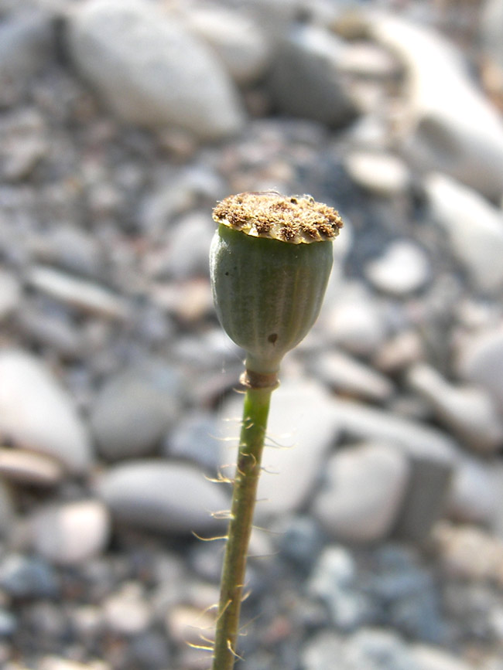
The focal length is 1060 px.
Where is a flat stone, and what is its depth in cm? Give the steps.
Location: (164, 497)
Endpoints: (97, 484), (227, 508)
Size in the image = sqrt((227 - 97)^2 + (508 - 484)^2) = 132 px
Physical size: about 3.2 cm
Depth = focal length * physical size / size in the image = 1060 * 3.2 / 132 = 25.7 cm
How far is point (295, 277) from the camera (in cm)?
13.0
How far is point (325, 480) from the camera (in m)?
0.277
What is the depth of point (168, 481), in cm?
25.9
